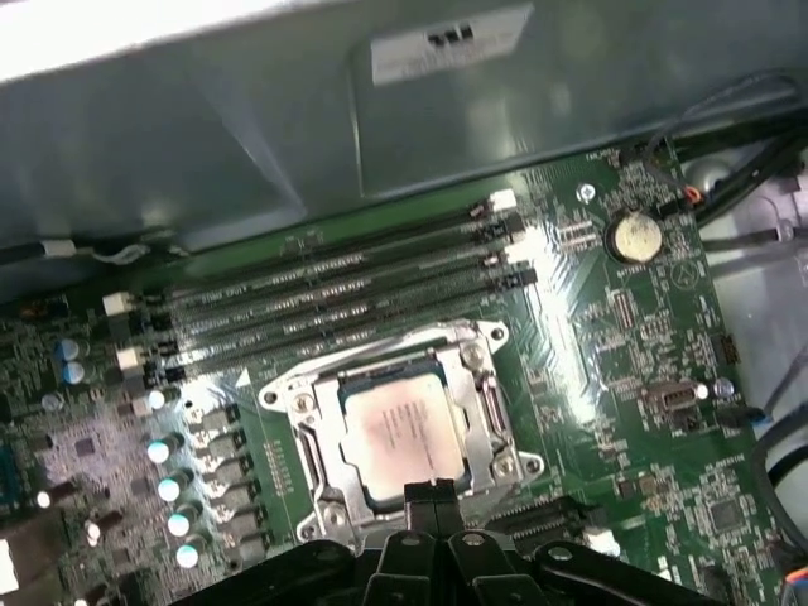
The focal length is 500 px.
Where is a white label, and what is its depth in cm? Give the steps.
Position in the image: (461, 43)
Edge pixels: (373, 65), (525, 27)
Size in the image = sqrt((525 - 373)^2 + (65 - 27)^2) = 157 px
Real size ≈ 3.0 cm
Depth = focal length * real size / size in the image = 500 * 3.0 / 157 = 9.6 cm
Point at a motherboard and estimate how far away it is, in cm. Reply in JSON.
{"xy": [509, 335], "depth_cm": 20.5}
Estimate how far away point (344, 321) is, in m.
0.199
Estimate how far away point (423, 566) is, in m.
0.096
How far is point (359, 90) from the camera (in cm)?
10.2
